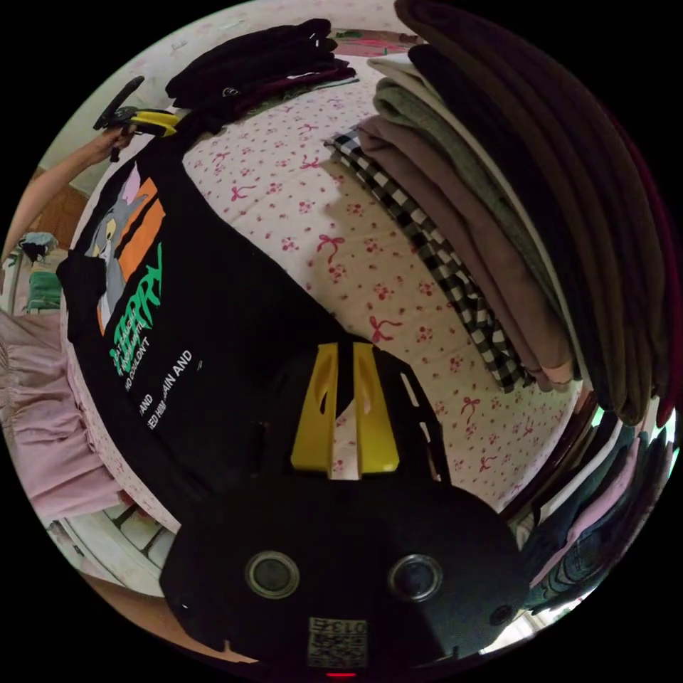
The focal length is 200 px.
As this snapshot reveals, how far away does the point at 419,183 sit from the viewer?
13.7 cm

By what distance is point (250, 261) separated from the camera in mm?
184

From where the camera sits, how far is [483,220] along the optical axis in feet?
0.379

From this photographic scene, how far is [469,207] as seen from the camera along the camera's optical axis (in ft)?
0.385

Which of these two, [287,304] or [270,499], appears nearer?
[270,499]

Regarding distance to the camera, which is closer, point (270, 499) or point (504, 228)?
point (270, 499)

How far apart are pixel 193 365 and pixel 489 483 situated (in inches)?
17.36

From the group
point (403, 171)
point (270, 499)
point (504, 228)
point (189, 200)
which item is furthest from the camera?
point (189, 200)

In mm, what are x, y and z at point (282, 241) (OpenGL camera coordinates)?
(-64, 113, -193)

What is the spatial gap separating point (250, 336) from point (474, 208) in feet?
0.763

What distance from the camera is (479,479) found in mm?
210

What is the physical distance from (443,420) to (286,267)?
245mm

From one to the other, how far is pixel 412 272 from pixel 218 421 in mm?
273

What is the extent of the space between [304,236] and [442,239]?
5.61 inches

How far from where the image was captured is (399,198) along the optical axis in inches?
6.49

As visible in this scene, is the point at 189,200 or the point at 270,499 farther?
the point at 189,200

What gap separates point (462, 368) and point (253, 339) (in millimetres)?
231

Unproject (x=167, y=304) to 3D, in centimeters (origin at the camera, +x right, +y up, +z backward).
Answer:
(-20.4, 4.7, -17.7)

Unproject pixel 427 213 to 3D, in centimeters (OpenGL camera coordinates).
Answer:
(8.2, 12.5, -15.4)

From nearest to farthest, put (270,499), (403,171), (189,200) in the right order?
(270,499), (403,171), (189,200)

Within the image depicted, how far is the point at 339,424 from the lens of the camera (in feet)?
0.663

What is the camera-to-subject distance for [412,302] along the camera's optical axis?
0.656 feet

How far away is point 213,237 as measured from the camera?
17.7cm
